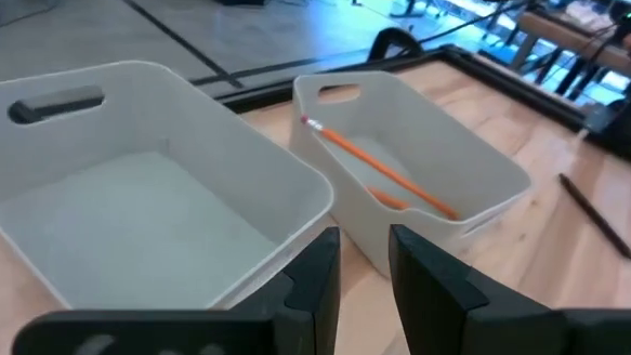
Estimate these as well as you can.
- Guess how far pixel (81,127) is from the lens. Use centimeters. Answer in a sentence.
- The z-distance from the camera to pixel (81,127) is 26.2cm.
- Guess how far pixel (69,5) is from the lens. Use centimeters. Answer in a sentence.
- The z-distance from the camera to pixel (69,5) is 231.2cm.
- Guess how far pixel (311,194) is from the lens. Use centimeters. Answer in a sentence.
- The z-distance from the camera to pixel (311,194) is 22.6cm.
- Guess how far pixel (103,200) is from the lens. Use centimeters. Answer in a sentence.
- The z-distance from the camera to pixel (103,200) is 26.5cm.
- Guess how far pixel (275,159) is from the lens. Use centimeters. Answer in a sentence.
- The z-distance from the camera to pixel (275,159) is 23.6cm.
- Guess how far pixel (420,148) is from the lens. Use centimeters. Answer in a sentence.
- The z-distance from the camera to pixel (420,148) is 37.0cm.
